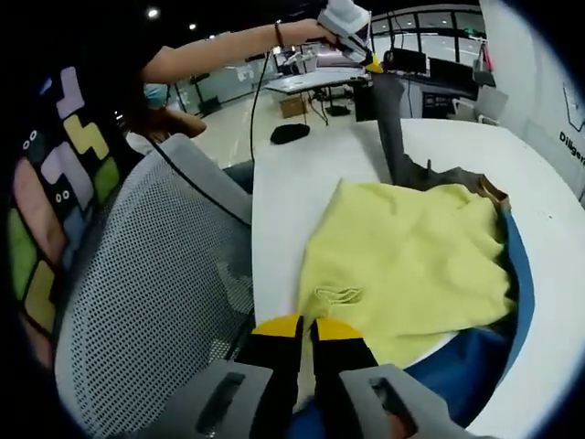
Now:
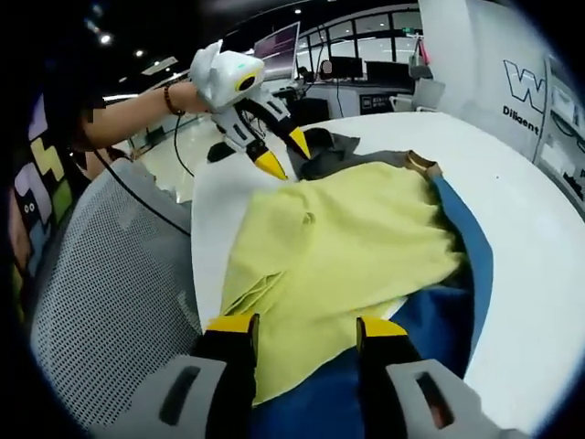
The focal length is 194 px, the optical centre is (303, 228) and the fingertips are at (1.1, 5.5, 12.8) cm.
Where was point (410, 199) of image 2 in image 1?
[481, 231]
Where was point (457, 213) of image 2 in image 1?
[518, 258]
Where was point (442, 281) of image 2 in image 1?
[491, 324]
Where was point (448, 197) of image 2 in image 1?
[513, 237]
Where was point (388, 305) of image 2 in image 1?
[441, 336]
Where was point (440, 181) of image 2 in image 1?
[509, 218]
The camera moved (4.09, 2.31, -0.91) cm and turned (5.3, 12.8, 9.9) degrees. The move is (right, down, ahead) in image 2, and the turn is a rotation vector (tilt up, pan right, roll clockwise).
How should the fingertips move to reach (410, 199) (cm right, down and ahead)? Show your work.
In image 1: (481, 231)
Lens distortion: too large to triangulate
Depth ≈ 23.1 cm
Right of the camera ≈ 14.5 cm
Down from the camera ≈ -3.9 cm
Offset = (right, down, depth) - fingertips = (14.5, -3.9, 23.1) - (1.1, 5.5, 12.8) = (13.4, -9.4, 10.3) cm
Between the fingers? no
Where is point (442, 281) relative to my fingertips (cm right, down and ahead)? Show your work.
In image 1: (491, 324)
Lens distortion: too large to triangulate
Depth ≈ 14.0 cm
Right of the camera ≈ 12.9 cm
Down from the camera ≈ 4.9 cm
Offset = (right, down, depth) - fingertips = (12.9, 4.9, 14.0) - (1.1, 5.5, 12.8) = (11.8, -0.6, 1.2) cm
Between the fingers? no
